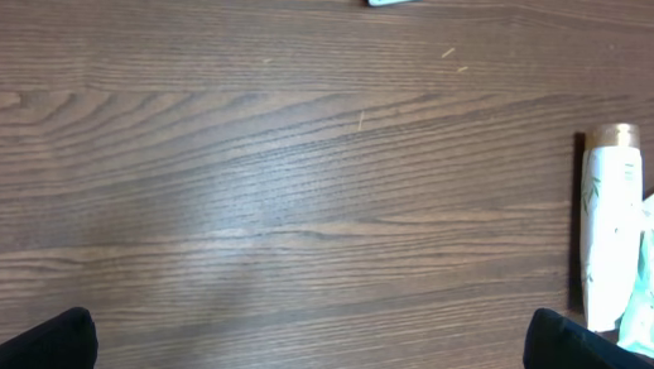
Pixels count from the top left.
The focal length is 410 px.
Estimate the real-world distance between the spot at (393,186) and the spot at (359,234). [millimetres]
58
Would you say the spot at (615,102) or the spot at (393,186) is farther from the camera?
spot at (615,102)
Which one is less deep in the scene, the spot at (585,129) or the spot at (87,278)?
spot at (87,278)
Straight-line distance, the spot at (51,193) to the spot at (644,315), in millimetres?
564
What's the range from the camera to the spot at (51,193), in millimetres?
302
